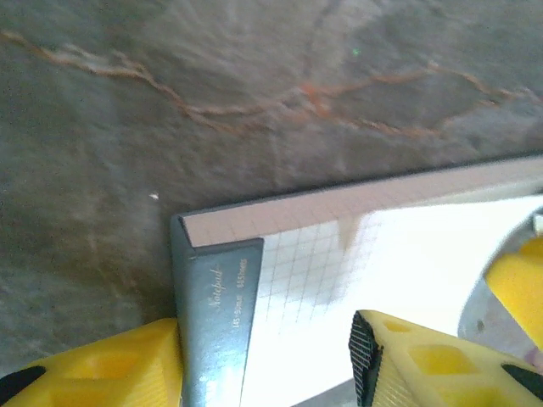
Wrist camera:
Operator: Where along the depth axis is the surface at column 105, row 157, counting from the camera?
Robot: Roughly 6.3 centimeters.
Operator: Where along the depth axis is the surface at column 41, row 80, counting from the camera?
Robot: Roughly 5.2 centimeters.
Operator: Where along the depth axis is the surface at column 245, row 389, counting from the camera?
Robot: Roughly 10.8 centimeters.
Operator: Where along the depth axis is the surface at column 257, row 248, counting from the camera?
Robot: Roughly 7.1 centimeters.
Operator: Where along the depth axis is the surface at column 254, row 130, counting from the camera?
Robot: Roughly 7.2 centimeters.
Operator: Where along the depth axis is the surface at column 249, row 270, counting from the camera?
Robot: Roughly 7.3 centimeters.
